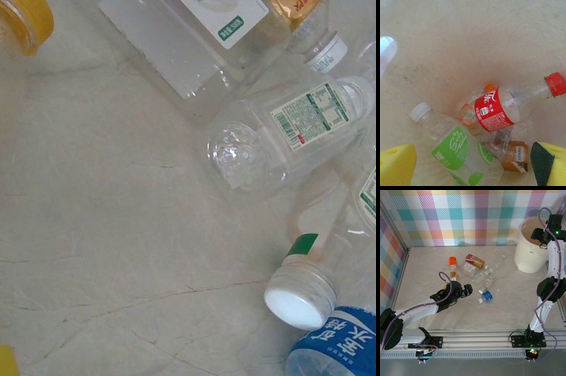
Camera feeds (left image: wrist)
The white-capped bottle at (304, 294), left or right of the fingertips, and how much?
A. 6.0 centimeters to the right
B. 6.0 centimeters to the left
A
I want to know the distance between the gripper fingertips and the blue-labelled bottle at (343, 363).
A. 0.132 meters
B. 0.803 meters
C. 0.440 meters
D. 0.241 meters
A
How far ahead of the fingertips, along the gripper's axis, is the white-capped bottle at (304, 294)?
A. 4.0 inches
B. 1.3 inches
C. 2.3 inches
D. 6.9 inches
A
